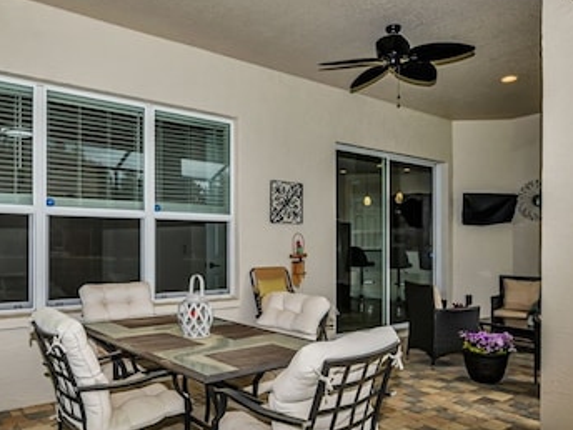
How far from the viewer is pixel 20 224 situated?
3919 mm

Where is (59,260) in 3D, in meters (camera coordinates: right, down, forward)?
(-1.95, 0.40, 4.08)

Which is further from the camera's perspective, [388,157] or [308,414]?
[388,157]

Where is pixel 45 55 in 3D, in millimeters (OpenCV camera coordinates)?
(-1948, -1267, 4014)

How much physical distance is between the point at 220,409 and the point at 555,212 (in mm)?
2468

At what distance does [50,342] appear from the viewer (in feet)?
7.28

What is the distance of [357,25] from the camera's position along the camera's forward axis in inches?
177

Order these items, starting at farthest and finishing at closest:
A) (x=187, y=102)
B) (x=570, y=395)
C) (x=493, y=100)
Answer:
(x=493, y=100)
(x=187, y=102)
(x=570, y=395)

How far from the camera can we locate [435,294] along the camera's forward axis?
5295 mm

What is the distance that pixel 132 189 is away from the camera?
4544mm

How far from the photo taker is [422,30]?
4.65m

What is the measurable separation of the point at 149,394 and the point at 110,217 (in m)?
2.17

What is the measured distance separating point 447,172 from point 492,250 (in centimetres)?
139

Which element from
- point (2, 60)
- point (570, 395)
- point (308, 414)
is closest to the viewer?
point (308, 414)

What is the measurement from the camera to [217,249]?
514cm

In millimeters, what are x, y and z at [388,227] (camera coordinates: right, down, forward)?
(1408, 204, 7068)

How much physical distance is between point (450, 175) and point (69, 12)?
5697 millimetres

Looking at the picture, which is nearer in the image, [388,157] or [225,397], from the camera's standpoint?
[225,397]

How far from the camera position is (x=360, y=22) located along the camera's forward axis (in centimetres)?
444

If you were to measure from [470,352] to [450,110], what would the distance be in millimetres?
3874

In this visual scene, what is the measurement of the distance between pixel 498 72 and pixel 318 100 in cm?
196

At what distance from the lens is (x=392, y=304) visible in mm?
7028

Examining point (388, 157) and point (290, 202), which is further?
point (388, 157)
